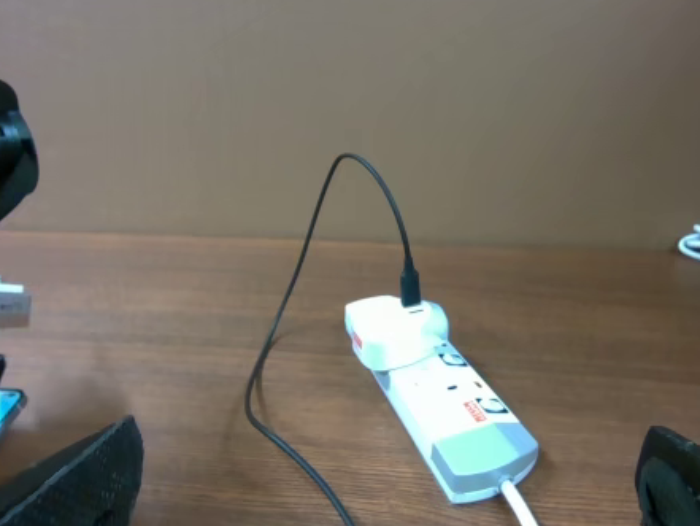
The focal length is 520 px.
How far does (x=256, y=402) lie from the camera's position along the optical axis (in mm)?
388

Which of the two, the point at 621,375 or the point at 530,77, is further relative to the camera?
the point at 530,77

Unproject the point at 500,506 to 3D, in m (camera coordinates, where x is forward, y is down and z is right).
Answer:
(0.296, 0.143, 0.089)

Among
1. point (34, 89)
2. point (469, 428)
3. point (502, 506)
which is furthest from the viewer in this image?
point (34, 89)

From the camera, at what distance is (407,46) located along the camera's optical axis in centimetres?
55.0

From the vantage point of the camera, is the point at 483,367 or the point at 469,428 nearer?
the point at 469,428

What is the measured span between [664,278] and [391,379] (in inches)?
14.41

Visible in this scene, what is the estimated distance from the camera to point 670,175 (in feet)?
1.872

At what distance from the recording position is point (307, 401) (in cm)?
38.7

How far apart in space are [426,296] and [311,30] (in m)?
0.309

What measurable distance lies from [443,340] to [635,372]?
164mm

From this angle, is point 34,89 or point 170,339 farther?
point 34,89

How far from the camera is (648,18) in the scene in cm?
50.3

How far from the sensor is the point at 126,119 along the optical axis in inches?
24.89

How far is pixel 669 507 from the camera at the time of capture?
0.081 meters

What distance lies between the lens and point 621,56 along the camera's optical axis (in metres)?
0.523

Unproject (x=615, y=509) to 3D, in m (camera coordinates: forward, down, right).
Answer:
(0.289, 0.145, 0.156)

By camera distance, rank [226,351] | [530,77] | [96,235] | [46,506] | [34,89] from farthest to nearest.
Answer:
1. [96,235]
2. [34,89]
3. [530,77]
4. [226,351]
5. [46,506]

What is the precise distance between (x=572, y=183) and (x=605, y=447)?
13.85 inches

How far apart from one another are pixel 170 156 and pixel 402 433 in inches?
18.07

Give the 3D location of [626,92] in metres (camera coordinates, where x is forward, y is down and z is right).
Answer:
(0.538, -0.186, 0.303)

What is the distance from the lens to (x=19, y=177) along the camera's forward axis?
0.300 m

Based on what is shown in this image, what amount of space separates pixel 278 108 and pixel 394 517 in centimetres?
45.8
